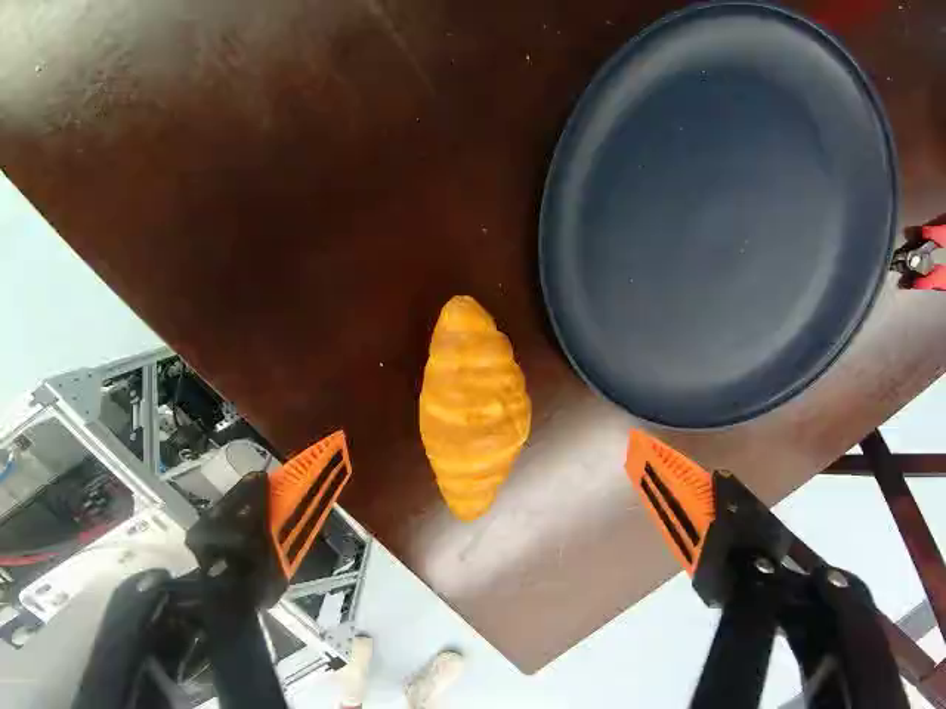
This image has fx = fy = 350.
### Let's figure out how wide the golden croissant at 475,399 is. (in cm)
6.6 cm.

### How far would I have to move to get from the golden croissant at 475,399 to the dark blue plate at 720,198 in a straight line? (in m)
0.210 m.

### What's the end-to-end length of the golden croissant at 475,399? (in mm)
140 mm.

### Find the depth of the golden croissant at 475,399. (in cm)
19.8 cm.

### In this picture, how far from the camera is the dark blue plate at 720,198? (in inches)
9.1 in.

